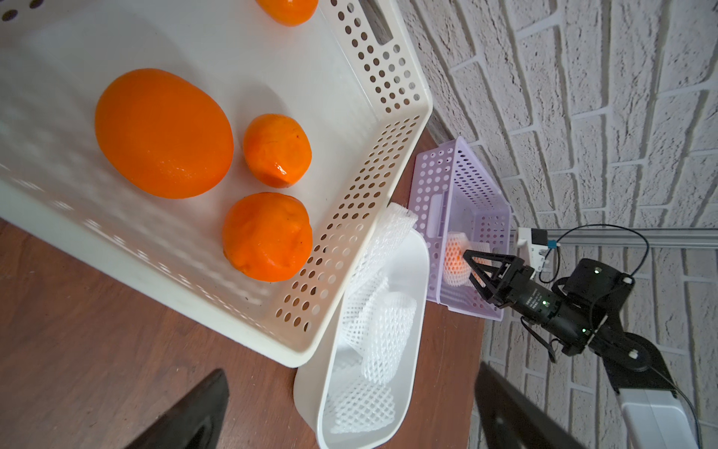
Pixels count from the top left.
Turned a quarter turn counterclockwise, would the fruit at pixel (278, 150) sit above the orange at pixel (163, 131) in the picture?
yes
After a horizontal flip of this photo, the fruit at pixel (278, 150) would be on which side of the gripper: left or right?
right
